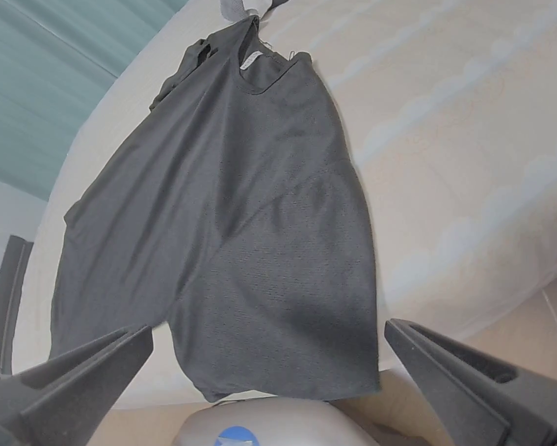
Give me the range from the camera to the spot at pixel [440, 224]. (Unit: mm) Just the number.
121
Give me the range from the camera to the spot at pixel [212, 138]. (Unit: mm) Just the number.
260
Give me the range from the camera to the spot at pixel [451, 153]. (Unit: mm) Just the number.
125
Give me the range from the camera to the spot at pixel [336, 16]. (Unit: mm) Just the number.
225
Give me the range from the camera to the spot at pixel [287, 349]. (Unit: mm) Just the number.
141
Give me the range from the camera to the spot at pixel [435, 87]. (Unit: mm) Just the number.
140
